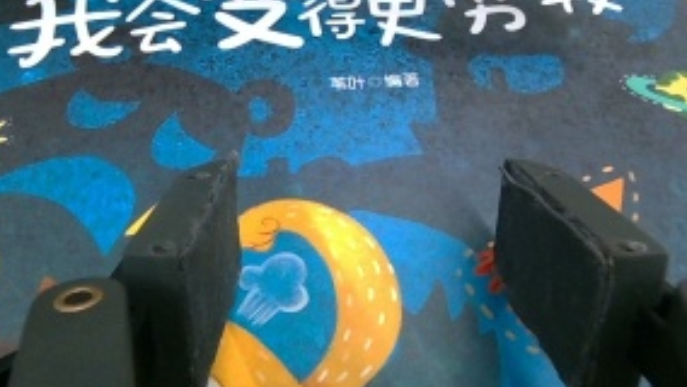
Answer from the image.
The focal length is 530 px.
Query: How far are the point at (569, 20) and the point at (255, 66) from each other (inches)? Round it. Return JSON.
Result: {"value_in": 3}
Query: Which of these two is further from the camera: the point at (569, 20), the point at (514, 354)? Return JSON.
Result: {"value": "point at (569, 20)"}
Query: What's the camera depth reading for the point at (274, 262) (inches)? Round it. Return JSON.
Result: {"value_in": 4}
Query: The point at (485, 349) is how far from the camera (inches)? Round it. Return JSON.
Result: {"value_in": 4}
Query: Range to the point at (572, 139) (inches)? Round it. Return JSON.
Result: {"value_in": 5}
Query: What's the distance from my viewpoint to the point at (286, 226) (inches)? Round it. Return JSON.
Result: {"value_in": 4}
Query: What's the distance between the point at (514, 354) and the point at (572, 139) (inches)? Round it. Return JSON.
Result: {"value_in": 2}
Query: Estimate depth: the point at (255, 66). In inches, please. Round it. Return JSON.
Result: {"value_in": 5}
